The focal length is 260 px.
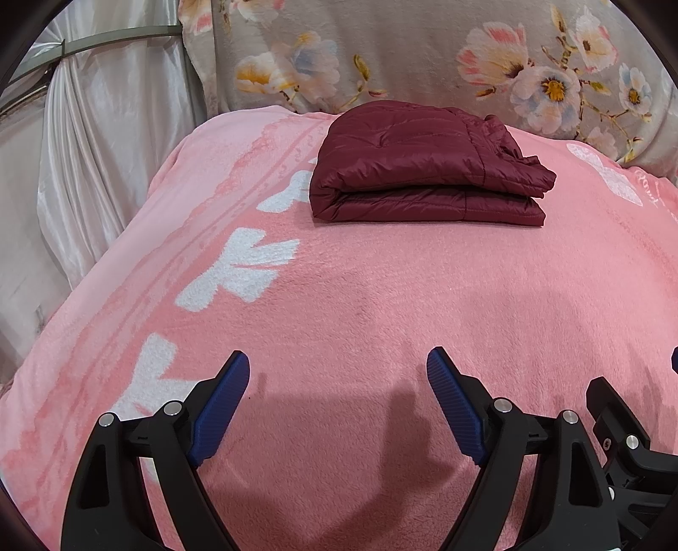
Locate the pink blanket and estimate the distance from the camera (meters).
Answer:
(360, 297), 0.178 meters

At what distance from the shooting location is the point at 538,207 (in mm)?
202

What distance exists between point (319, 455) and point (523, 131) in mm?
731

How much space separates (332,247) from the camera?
8.82 inches

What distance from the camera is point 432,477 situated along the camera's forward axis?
0.300ft

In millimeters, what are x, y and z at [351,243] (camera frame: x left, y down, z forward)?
(-9, -36, 225)

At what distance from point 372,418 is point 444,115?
1.140 ft

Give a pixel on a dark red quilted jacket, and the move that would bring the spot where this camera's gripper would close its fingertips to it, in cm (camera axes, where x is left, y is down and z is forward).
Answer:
(424, 165), offset (-7.2, -13.6, 6.9)

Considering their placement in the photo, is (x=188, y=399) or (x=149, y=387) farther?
(x=149, y=387)

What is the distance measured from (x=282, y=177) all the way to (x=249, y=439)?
0.358m

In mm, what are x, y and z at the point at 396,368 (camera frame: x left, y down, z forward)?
(-31, 46, 137)

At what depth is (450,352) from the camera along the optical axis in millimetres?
138

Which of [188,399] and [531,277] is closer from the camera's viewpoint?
[188,399]

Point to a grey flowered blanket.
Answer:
[424, 55]

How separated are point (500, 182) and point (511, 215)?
35 mm

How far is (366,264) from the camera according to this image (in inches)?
7.97

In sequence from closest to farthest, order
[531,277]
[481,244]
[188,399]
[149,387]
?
[188,399] < [149,387] < [531,277] < [481,244]

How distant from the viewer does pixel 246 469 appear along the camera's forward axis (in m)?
0.103

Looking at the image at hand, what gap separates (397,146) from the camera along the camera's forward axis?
8.63 inches

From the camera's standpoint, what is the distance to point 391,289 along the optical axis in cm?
18.0
